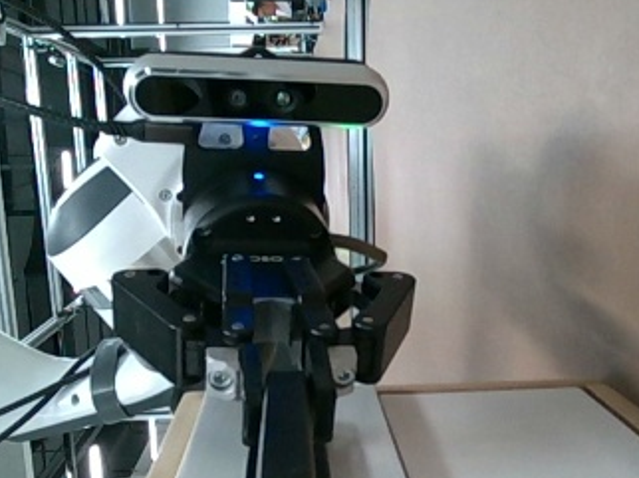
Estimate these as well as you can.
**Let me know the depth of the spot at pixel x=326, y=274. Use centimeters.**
around 31.3 centimeters

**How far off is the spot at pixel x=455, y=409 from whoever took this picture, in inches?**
around 13.0 inches

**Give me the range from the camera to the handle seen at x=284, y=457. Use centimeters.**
around 18.4 centimeters

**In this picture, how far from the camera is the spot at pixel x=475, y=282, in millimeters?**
around 637 millimeters

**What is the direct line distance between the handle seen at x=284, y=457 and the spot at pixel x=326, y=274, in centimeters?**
around 13.5 centimeters

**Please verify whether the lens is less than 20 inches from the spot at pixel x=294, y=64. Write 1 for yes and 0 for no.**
1

